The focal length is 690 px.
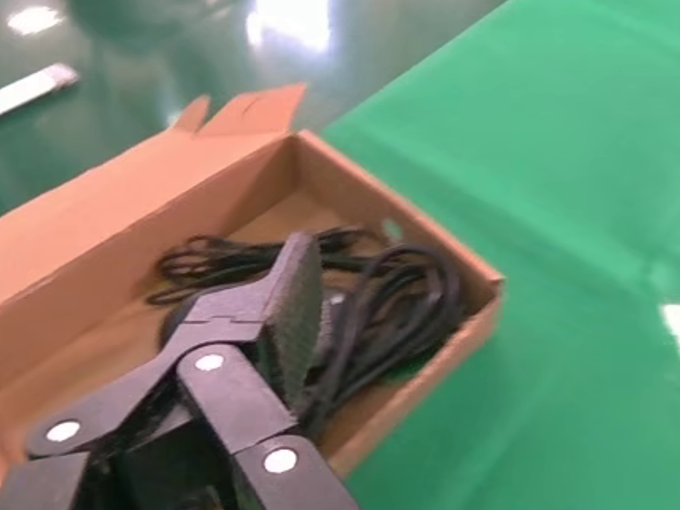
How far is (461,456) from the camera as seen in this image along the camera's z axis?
14.49 inches

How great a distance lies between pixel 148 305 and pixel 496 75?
319 mm

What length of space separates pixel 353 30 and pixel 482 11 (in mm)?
377

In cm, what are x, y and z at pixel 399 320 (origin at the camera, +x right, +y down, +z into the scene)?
(3.5, 3.7, 39.8)

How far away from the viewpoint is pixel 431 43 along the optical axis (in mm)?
1829

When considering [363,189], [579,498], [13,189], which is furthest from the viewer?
[13,189]

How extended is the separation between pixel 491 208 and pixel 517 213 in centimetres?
1.8

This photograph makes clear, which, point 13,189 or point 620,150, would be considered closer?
point 620,150

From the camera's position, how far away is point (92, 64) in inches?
70.96

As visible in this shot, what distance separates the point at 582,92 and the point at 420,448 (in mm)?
325

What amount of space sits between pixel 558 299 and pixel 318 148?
0.181 metres

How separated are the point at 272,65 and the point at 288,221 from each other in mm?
1394

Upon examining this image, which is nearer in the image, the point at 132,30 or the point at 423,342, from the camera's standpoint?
the point at 423,342

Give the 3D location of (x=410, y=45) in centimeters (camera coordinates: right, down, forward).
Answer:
(19.1, -56.1, 182.6)

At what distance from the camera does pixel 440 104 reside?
1.764 feet

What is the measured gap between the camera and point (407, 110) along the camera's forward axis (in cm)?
53.4

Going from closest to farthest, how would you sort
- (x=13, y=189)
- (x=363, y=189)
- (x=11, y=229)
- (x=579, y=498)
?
(x=579, y=498), (x=363, y=189), (x=11, y=229), (x=13, y=189)

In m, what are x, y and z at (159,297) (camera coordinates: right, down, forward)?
(-0.106, 0.026, 0.450)

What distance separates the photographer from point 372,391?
39.1 centimetres

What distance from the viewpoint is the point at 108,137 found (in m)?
1.642

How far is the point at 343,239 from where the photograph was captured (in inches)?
17.76

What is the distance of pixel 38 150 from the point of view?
1.624 m

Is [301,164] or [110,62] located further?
[110,62]
